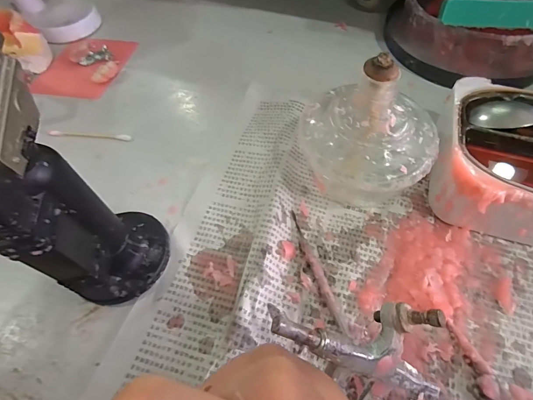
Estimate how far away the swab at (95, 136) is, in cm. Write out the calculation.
Edges: (48, 133), (132, 138)
True size: about 7.2 cm
Size in pixels = sqrt((132 - 48)^2 + (138 - 133)^2) = 84 px
Focal length: about 330 px
Depth = focal length * true size / size in pixels = 330 * 7.2 / 84 = 28.3 cm
